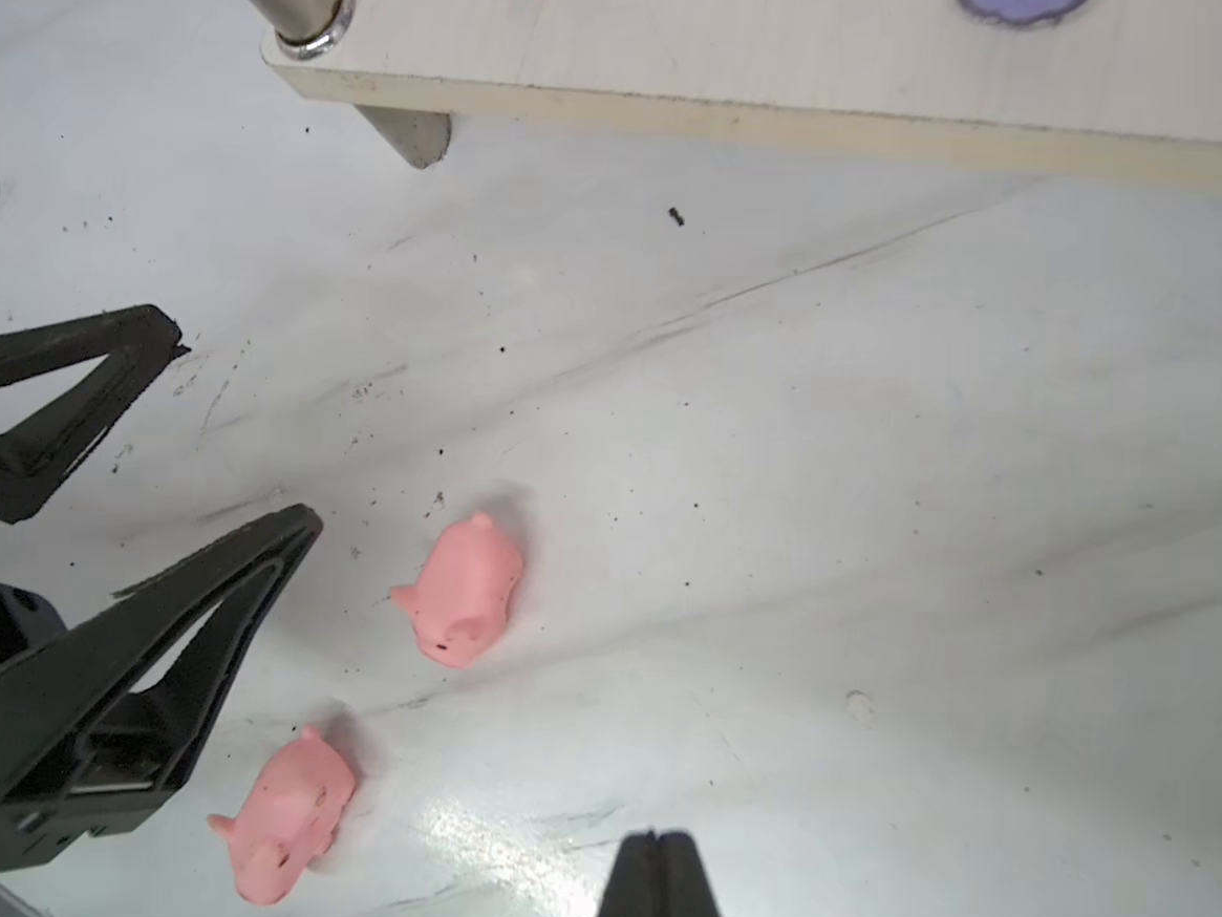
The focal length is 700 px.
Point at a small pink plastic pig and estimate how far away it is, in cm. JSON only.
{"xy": [281, 832], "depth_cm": 22.4}
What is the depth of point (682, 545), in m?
0.23
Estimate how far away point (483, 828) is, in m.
0.23
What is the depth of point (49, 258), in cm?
35.1
